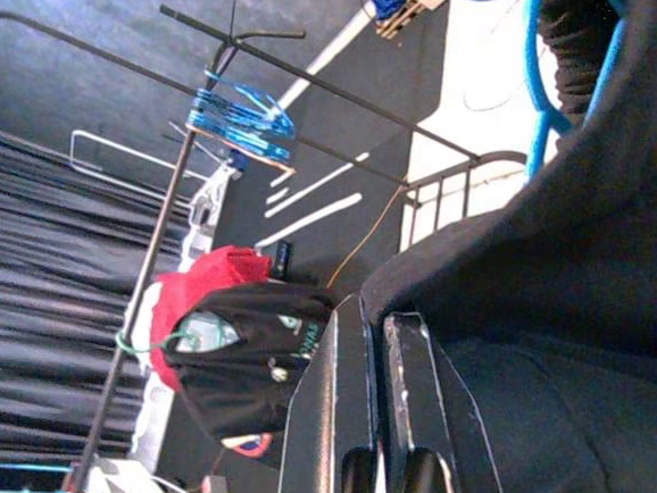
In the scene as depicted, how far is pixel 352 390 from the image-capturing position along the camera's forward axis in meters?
0.071

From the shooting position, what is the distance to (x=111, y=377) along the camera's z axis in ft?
2.655

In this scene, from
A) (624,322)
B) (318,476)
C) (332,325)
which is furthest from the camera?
(624,322)

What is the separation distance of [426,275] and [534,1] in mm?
137

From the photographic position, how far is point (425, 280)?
3.51 inches

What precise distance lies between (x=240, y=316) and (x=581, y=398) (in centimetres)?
82.7

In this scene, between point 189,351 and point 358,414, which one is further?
point 189,351

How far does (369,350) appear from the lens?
80mm

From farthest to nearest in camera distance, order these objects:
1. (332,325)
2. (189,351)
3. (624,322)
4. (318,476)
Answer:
(189,351) > (624,322) > (332,325) > (318,476)

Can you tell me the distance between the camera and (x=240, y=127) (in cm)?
90.5

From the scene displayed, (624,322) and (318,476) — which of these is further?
(624,322)

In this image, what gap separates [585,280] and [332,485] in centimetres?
8.9

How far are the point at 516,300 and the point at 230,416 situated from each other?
814 millimetres

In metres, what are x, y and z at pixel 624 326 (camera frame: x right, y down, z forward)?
(0.077, 0.021, 0.118)

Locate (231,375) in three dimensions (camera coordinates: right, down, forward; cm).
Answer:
(-18.4, 24.5, 87.3)

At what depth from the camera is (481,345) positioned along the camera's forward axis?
11.3 centimetres

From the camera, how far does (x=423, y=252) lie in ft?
0.333

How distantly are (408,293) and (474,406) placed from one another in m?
0.025

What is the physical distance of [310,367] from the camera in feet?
0.264

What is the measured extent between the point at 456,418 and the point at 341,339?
0.077ft

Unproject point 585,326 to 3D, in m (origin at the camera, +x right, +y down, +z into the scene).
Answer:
(0.065, 0.020, 0.114)

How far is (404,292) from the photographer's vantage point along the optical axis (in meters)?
0.089
